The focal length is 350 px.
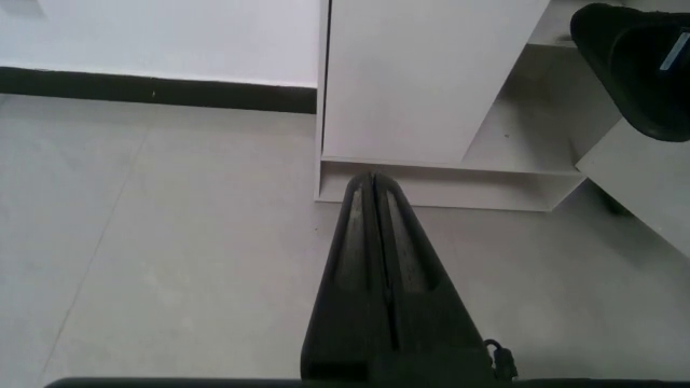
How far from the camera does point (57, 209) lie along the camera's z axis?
577 millimetres

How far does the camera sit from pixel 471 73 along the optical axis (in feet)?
1.363

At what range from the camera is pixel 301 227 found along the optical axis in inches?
23.77

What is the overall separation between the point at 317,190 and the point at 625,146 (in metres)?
0.460

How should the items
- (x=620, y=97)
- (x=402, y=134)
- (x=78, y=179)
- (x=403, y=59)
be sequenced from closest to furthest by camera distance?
1. (x=620, y=97)
2. (x=403, y=59)
3. (x=402, y=134)
4. (x=78, y=179)

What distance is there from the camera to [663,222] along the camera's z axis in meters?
0.461

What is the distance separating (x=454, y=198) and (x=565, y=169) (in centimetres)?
18.6

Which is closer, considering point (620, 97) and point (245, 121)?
point (620, 97)

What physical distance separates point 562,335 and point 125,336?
0.653 metres

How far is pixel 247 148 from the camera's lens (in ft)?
2.247

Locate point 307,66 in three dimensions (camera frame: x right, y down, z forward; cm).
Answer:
(-6.6, -25.2, 66.9)

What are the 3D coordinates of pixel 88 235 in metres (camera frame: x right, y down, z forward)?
(-0.407, 0.061, 0.557)

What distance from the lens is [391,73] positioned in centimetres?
41.4

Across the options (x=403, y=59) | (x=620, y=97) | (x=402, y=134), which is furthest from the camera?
(x=402, y=134)

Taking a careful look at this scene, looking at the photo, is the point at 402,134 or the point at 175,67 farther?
the point at 175,67

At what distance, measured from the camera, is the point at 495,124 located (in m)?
0.608

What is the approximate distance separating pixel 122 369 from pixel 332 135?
42.3cm

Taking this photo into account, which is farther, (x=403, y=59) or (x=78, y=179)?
(x=78, y=179)

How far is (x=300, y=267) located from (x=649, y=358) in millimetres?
567

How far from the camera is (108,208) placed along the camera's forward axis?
23.09 inches

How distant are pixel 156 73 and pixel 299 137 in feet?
0.977

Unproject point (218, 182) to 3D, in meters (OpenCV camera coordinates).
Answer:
(-0.225, -0.028, 0.636)

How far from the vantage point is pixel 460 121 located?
477mm
